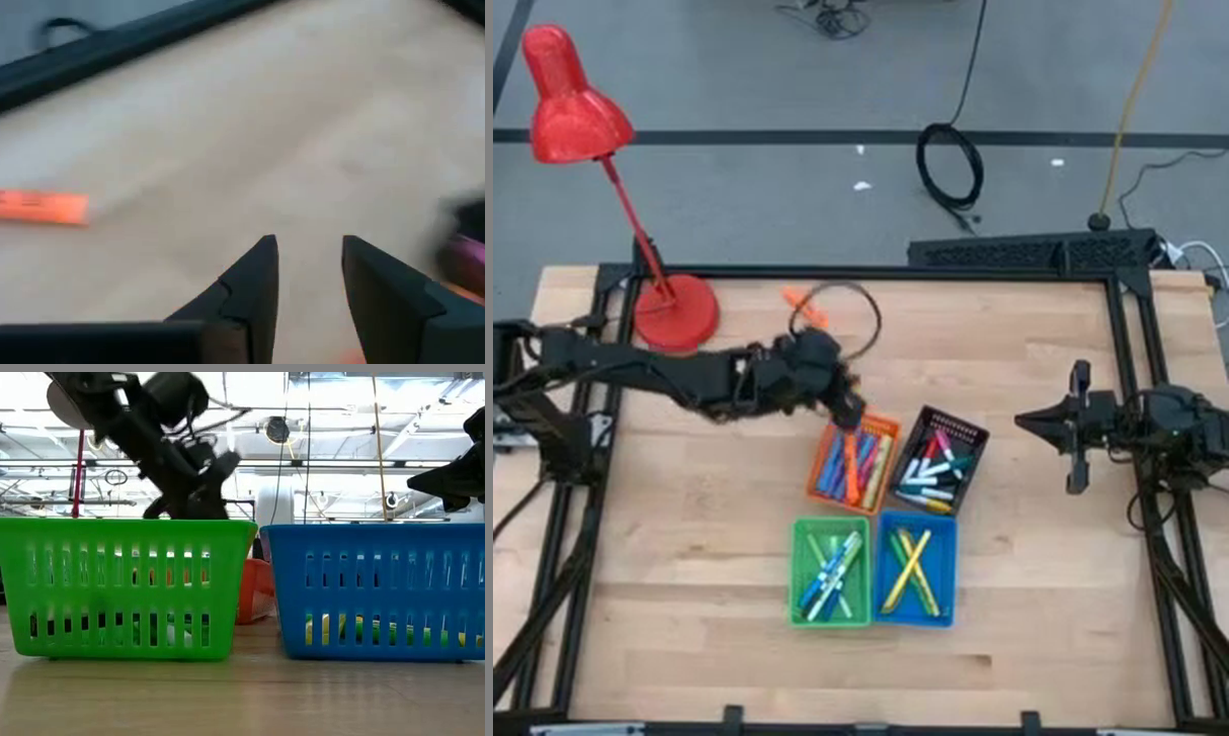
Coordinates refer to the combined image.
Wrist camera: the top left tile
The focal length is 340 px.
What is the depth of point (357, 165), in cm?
28.5
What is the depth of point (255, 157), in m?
0.271
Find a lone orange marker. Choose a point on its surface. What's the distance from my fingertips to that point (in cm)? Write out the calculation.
Where the fingertips would meet: pixel (307, 248), depth ≈ 11.0 cm
Lone orange marker: pixel (11, 205), depth ≈ 21.2 cm
Forward = object depth - fingertip depth = 21.2 - 11.0 = 10.2 cm
Right of the fingertips ≈ -17.7 cm
Down from the fingertips ≈ -0.9 cm
Distance = √(forward² + right² + down²) = √(10.2² + (-17.7)² + (-0.9)²) = 20.4 cm
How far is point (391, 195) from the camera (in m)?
0.275
